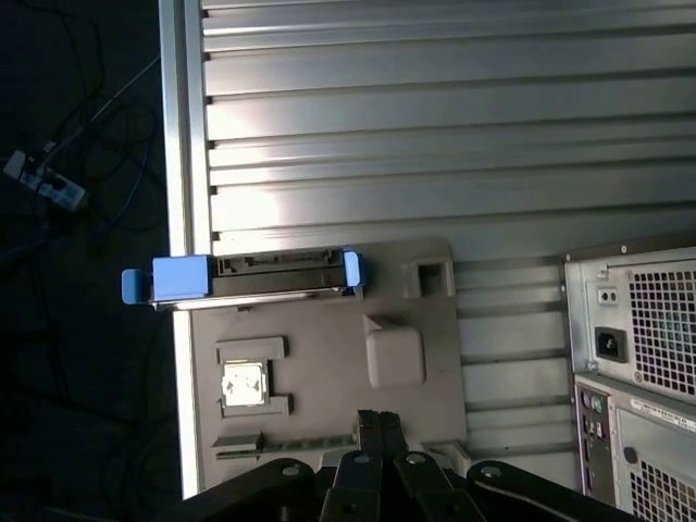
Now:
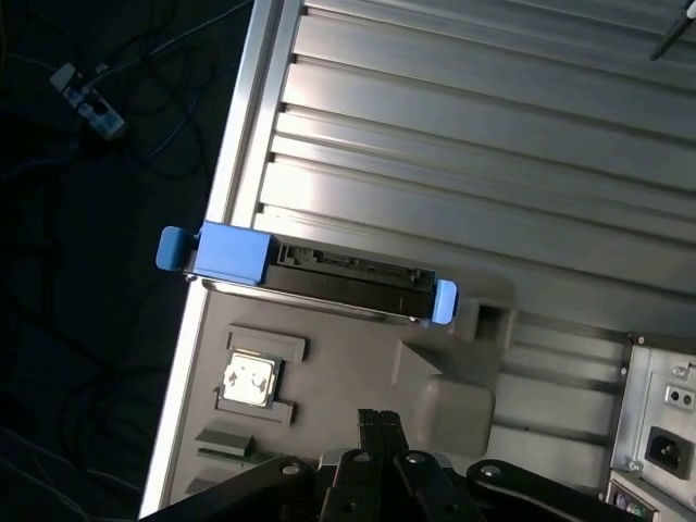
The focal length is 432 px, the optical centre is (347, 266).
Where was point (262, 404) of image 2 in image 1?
[261, 401]
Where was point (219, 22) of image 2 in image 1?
[148, 73]
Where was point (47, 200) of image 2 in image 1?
[33, 284]
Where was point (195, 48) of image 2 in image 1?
[132, 103]
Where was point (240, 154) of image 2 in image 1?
[185, 195]
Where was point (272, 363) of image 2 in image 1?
[260, 365]
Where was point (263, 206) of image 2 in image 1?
[218, 233]
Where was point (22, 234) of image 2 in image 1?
[18, 322]
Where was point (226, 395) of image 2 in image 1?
[228, 402]
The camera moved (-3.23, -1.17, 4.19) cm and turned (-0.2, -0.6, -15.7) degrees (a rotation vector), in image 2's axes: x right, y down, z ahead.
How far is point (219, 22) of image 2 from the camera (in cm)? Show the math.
Same point in image 1: (148, 73)
Lens distortion: small
Without the rotation = (148, 73) rotated by (0.2, 0.6, 15.7) degrees = (213, 26)
Disparity in x = 213 - 219 = -6 px, too small to triangulate
Estimated depth ≈ 116.1 cm
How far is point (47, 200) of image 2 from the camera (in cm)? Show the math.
Same point in image 1: (33, 284)
Lens distortion: small
Without the rotation = (33, 284) rotated by (0.2, 0.6, 15.7) degrees = (47, 198)
Disparity in y = 198 - 200 = -2 px, too small to triangulate
Estimated depth ≈ 113.0 cm
